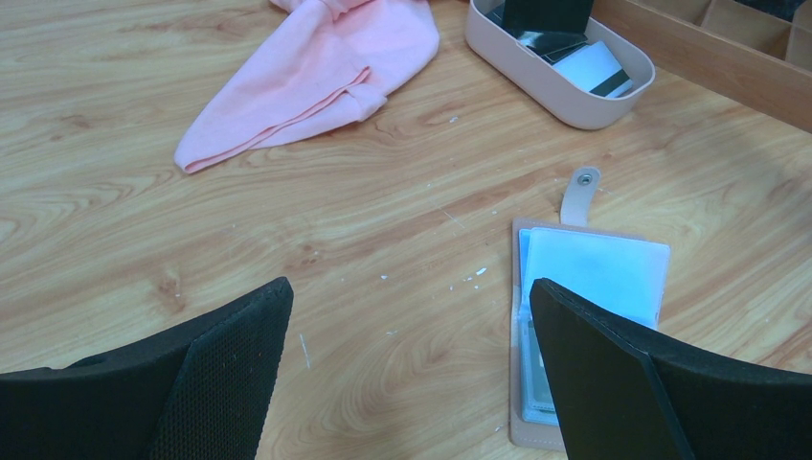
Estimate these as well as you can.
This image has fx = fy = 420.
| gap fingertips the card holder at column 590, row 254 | 19 cm |
